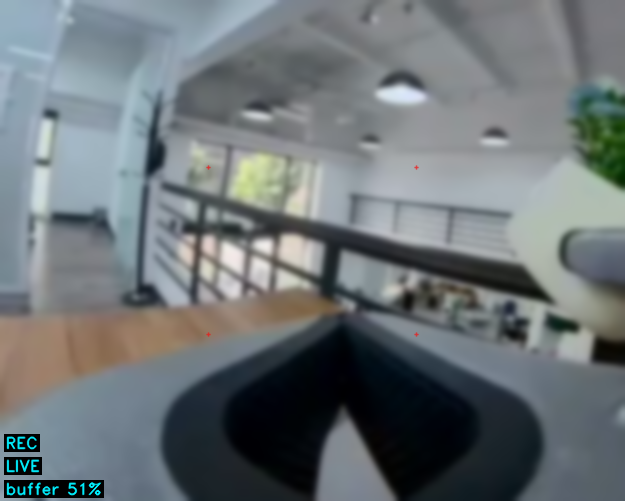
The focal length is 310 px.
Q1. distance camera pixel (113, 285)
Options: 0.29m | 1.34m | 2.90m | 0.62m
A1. 2.90m

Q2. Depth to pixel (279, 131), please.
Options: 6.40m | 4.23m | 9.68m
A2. 6.40m

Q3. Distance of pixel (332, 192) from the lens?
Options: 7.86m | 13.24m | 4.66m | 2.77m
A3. 7.86m

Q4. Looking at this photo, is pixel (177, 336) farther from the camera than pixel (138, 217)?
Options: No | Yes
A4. No

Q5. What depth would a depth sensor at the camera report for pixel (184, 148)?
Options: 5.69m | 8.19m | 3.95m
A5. 5.69m

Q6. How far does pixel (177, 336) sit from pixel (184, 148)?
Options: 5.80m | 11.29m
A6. 5.80m

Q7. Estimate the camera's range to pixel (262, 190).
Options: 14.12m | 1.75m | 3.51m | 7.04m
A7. 7.04m

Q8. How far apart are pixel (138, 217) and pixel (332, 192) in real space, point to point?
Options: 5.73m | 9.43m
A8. 5.73m

